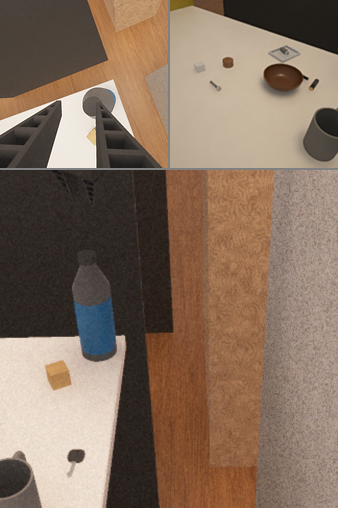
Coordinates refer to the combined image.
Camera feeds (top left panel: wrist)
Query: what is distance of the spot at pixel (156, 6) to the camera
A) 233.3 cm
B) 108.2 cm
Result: B) 108.2 cm
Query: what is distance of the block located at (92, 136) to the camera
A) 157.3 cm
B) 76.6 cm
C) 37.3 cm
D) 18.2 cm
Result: C) 37.3 cm
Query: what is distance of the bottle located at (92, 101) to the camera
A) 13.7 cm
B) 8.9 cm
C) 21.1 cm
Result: C) 21.1 cm
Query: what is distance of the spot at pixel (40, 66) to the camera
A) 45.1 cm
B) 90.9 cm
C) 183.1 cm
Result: B) 90.9 cm
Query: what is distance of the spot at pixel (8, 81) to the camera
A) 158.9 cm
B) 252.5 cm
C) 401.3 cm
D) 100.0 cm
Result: D) 100.0 cm
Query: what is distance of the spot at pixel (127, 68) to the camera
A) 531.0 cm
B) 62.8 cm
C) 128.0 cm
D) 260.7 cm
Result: C) 128.0 cm
